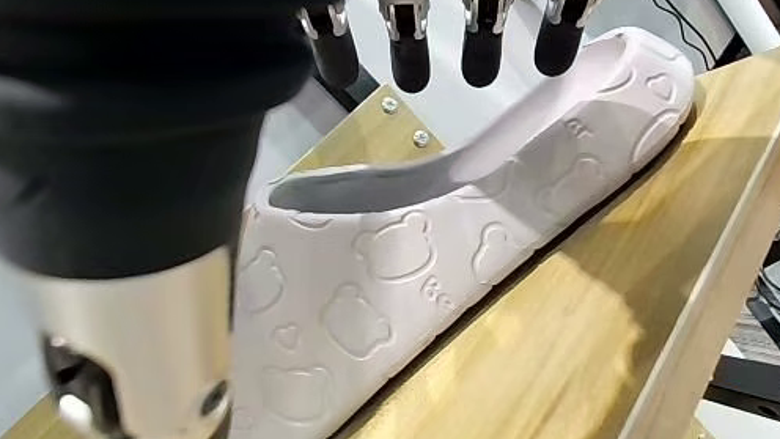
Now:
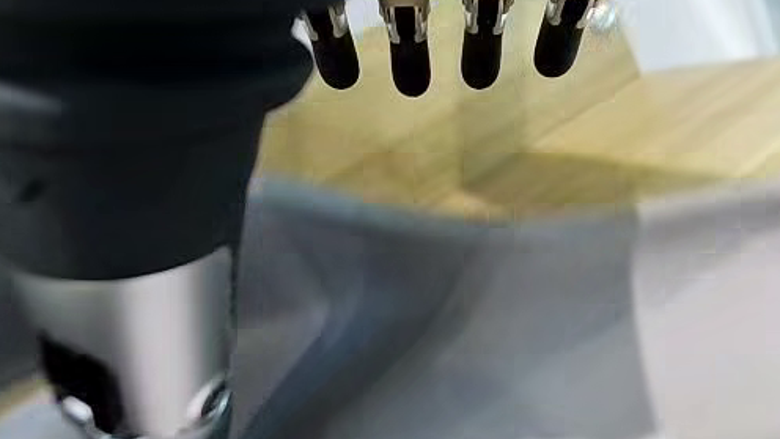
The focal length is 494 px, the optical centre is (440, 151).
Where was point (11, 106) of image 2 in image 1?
on the gripper
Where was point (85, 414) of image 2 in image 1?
on the gripper
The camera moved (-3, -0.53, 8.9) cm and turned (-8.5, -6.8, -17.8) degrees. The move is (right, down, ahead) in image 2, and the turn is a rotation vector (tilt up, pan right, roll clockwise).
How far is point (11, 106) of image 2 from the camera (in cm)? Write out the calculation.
Match in image 1: it moves with the camera, so can't triangulate
Estimated depth ≈ 4.7 cm
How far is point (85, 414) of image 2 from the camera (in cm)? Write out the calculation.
Match in image 1: it moves with the camera, so can't triangulate
Estimated depth ≈ 6.7 cm
